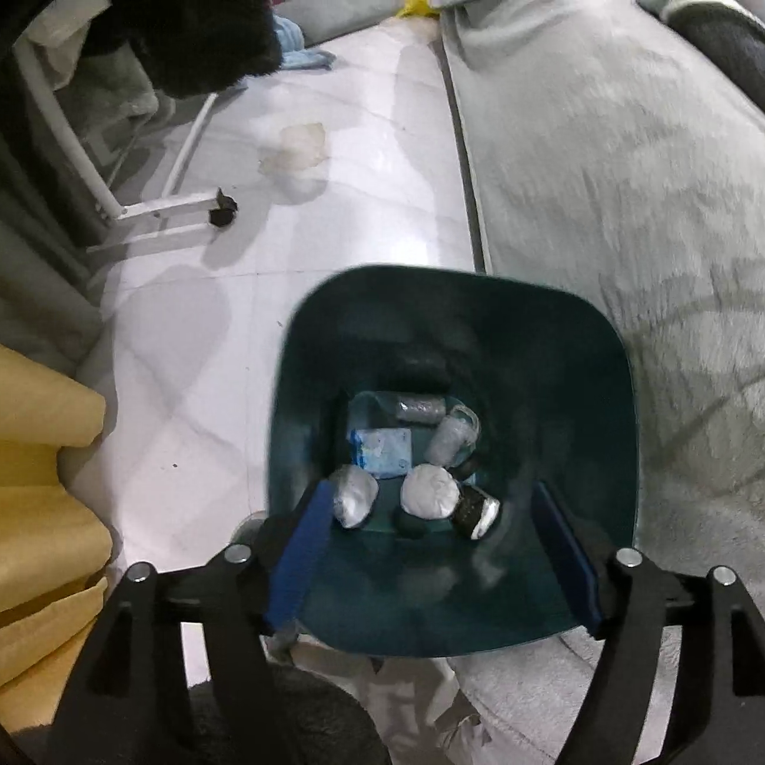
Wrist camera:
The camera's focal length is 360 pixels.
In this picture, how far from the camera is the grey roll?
45.9 centimeters
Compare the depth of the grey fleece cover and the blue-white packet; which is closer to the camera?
the grey fleece cover
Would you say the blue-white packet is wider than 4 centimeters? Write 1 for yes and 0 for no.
1
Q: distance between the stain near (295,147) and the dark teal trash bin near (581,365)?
62.4 centimeters
